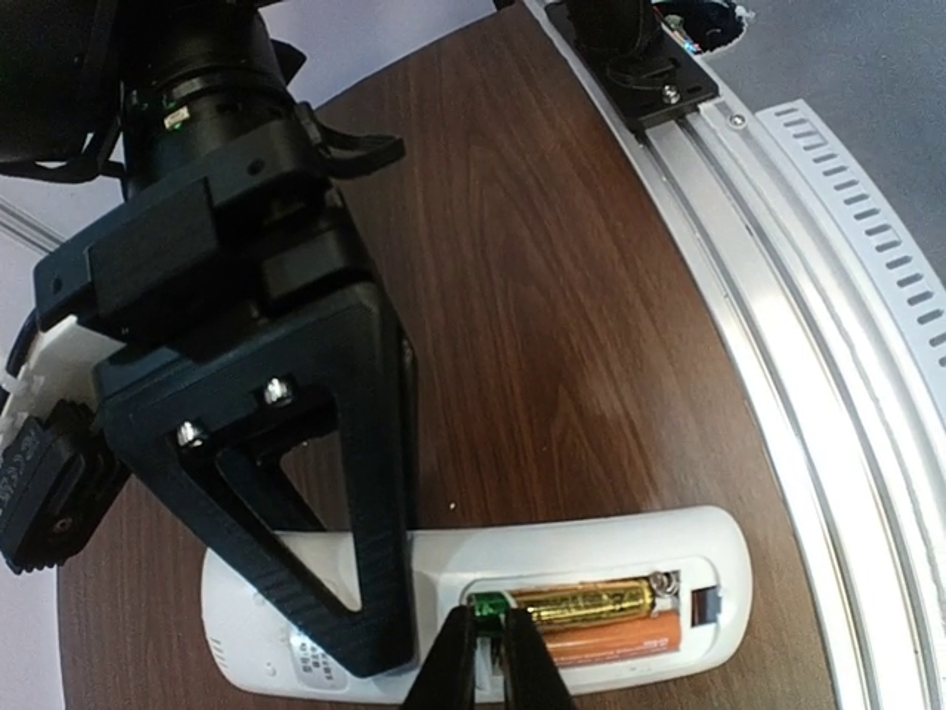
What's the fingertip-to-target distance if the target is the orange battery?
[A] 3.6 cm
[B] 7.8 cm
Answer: A
